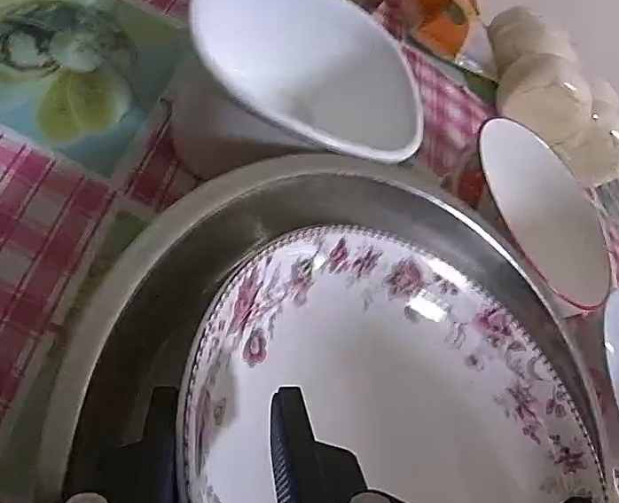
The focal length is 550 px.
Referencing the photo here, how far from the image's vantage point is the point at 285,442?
10.2 cm

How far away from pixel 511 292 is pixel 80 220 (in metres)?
0.17

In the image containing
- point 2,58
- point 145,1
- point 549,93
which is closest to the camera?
point 2,58

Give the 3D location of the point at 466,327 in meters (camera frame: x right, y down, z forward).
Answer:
(0.062, 0.029, 0.205)

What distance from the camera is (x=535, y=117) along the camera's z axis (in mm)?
409

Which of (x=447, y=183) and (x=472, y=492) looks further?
(x=447, y=183)

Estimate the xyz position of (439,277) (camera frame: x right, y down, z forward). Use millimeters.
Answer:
(49, 9, 202)

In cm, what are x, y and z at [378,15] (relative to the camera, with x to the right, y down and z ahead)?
(6.0, -18.7, 40.5)

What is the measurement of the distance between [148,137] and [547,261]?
235 millimetres

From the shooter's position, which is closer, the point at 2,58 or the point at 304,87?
the point at 2,58

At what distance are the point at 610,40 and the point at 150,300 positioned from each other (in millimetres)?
622

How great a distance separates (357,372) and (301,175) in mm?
71

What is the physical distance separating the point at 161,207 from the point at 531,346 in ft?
0.52

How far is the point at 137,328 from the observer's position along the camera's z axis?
122 mm

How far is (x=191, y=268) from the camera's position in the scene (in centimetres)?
13.9

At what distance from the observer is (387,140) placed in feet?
0.75

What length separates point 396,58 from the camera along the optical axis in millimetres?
250

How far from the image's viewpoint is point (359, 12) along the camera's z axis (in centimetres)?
25.3

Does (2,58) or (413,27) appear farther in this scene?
(413,27)

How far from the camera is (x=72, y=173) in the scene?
0.20 m

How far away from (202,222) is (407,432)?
0.349 feet

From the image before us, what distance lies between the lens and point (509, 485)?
18.7 centimetres

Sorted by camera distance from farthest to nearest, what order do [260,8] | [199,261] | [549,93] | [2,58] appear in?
1. [549,93]
2. [260,8]
3. [2,58]
4. [199,261]
